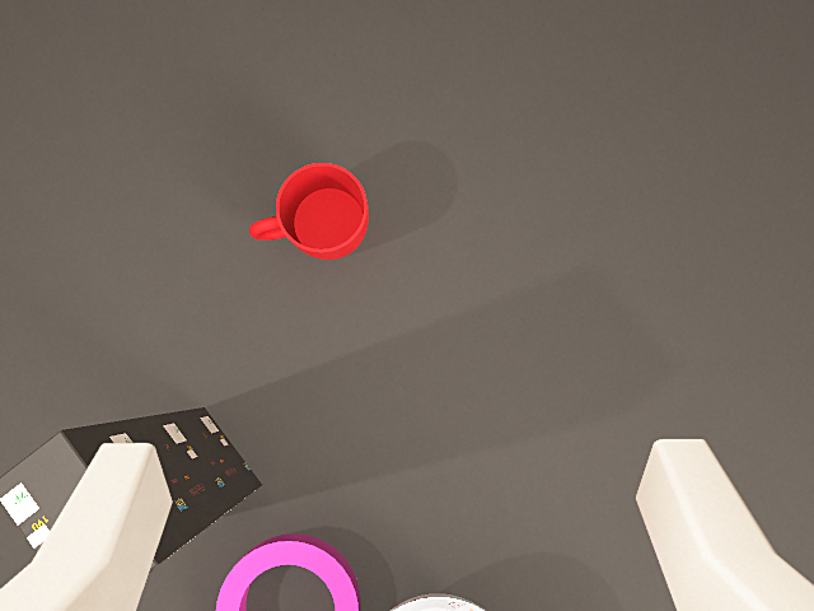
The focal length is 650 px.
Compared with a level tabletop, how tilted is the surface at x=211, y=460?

90 degrees

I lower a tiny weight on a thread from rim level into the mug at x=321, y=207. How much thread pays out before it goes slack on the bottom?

0.05 m

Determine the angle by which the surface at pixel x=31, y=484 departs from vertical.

90 degrees

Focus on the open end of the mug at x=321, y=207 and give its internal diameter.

0.07 m

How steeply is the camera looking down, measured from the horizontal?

84 degrees

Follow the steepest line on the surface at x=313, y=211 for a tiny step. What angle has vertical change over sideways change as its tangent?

0 degrees

